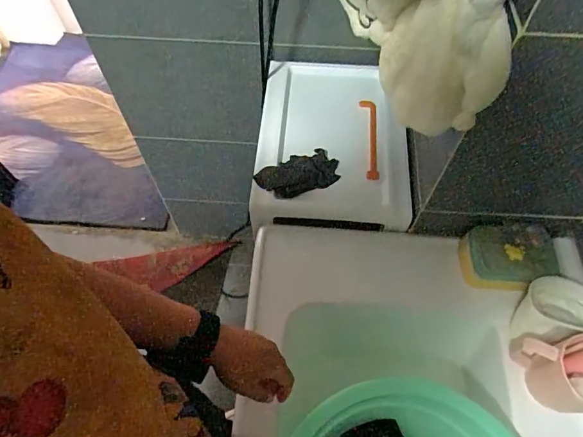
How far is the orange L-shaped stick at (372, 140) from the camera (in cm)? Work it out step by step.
Endpoints: (366, 100), (375, 180)
True size ~ 14.3 cm
Apparent size = sqrt((375 - 366)**2 + (180 - 100)**2) = 81 px
Focal length ~ 410 px
Distance from the camera = focal length * true size / apparent size = 410 * 14.3 / 81 = 72.4 cm
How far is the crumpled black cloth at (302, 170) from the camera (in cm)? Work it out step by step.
Endpoints: (257, 186), (339, 161)
True size ~ 14.0 cm
Apparent size = sqrt((339 - 257)**2 + (186 - 161)**2) = 86 px
Distance from the camera = focal length * true size / apparent size = 410 * 14.0 / 86 = 66.7 cm
